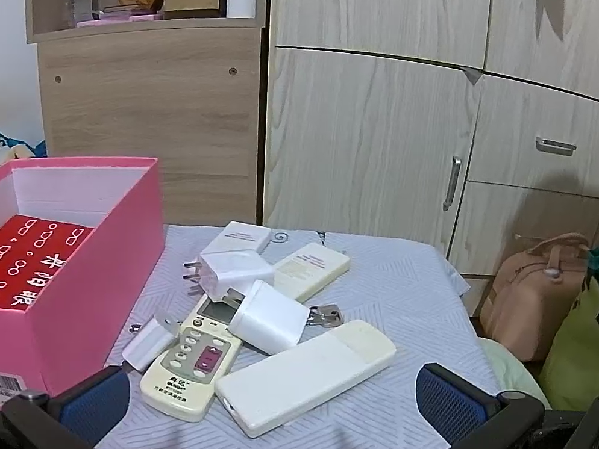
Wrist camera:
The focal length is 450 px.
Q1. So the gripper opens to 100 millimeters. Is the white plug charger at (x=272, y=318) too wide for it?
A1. No.

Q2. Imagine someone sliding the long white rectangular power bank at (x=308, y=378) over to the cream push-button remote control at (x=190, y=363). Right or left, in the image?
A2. Left.

